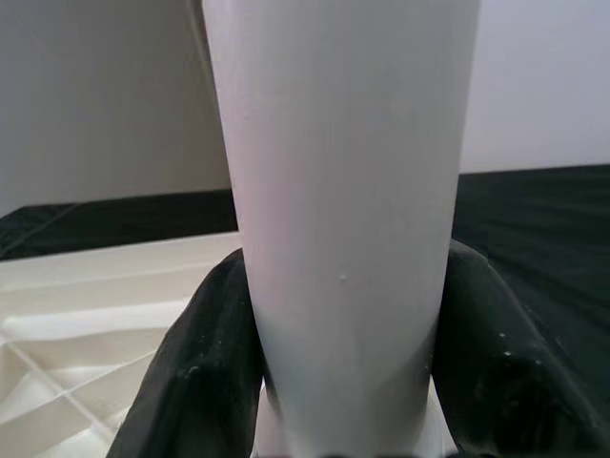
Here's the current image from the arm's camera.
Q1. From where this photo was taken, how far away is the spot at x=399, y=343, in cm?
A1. 6.3

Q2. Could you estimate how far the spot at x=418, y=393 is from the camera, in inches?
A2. 2.8

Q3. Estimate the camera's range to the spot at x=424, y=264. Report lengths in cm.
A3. 6.0

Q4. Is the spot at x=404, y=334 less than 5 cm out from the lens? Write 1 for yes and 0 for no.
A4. 0

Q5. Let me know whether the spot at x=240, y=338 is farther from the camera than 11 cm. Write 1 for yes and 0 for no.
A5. 0

